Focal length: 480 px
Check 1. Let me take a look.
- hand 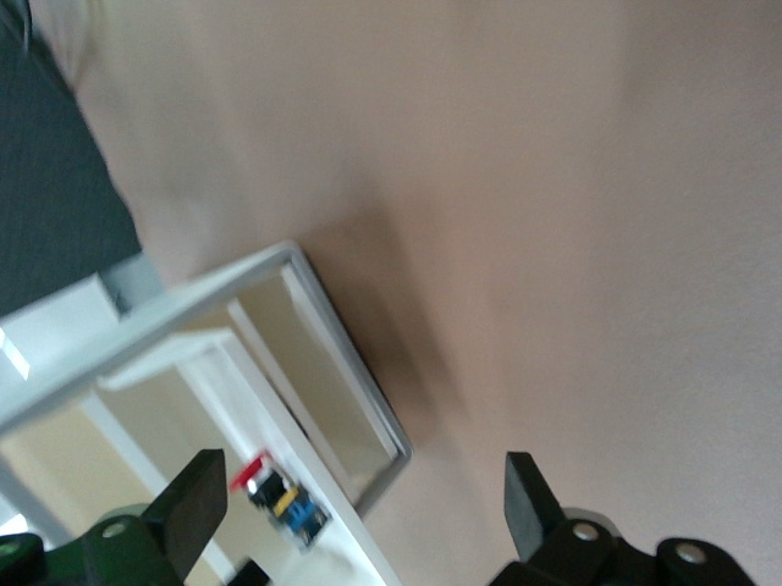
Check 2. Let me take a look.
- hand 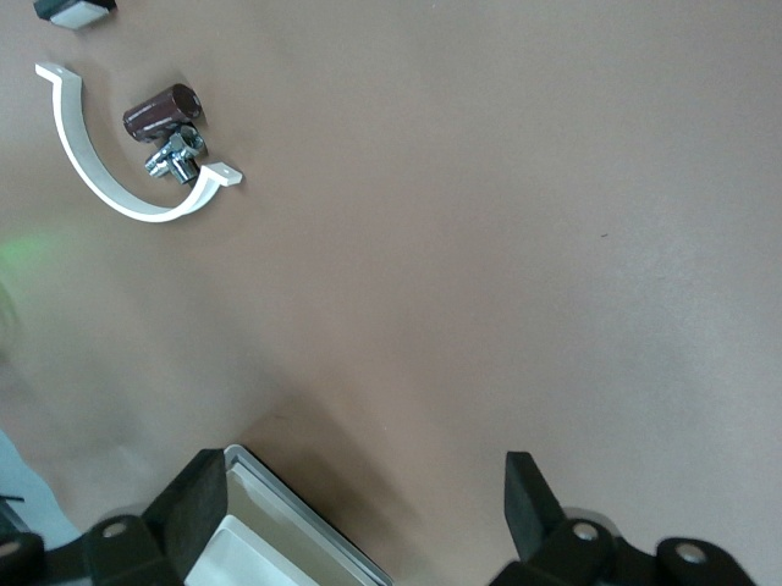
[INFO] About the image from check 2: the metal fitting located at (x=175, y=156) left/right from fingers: 7.1 in left
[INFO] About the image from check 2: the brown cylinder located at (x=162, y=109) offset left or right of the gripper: 7.1 in left
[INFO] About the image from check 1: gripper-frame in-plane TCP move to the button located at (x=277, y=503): 3.2 in left, 4.5 in down
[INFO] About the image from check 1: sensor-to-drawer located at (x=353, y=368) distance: 19.8 in
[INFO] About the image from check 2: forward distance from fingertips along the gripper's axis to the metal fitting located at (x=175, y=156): 10.2 in
